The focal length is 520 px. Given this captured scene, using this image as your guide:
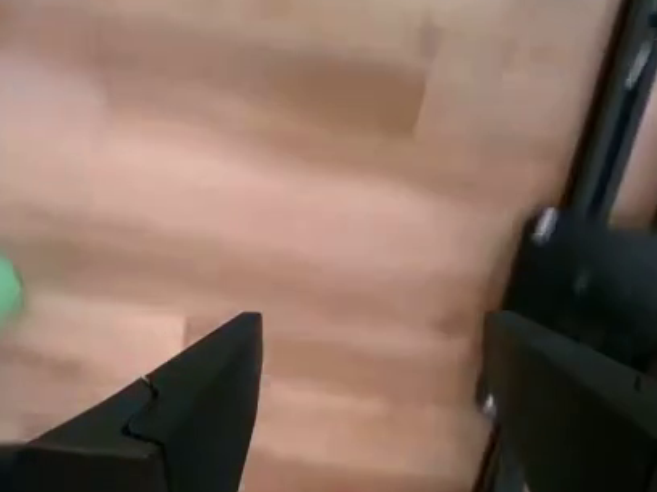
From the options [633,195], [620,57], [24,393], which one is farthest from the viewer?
[24,393]

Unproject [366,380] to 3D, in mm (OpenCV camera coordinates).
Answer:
(24, 85, 330)

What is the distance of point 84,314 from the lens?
1.052 ft

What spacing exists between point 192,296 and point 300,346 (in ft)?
0.237

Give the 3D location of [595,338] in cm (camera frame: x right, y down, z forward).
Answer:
(12.7, 4.4, 24.7)

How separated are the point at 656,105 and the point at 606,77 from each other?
3.3 centimetres

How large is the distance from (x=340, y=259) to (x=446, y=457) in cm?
15.5

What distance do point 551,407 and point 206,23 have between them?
25.6 centimetres

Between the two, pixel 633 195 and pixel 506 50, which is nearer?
pixel 506 50

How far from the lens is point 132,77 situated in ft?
0.914

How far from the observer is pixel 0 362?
1.088 ft

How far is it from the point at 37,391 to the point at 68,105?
185 millimetres

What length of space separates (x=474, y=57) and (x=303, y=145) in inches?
3.99

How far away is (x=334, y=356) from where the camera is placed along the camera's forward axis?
0.325 metres

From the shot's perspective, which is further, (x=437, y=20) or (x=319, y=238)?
(x=319, y=238)

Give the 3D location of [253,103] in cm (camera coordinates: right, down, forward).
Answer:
(-4.0, -7.7, 28.1)

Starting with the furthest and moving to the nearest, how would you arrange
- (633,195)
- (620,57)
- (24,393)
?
(24,393), (633,195), (620,57)

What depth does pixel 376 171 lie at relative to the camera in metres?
0.291

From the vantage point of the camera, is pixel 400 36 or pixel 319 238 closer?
pixel 400 36

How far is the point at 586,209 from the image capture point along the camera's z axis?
280mm

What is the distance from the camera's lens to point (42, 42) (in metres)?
0.274

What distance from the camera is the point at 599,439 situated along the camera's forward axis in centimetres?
6.8

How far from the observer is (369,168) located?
290mm
